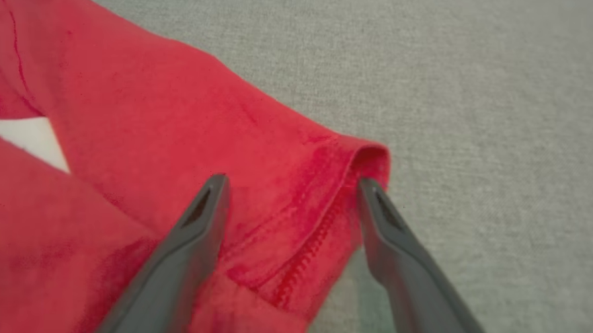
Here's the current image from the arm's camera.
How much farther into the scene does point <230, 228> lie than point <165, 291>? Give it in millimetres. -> About 33 millimeters
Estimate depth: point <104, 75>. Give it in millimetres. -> About 128 millimeters
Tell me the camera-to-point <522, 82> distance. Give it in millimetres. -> About 151 millimeters
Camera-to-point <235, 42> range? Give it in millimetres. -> About 154 millimeters
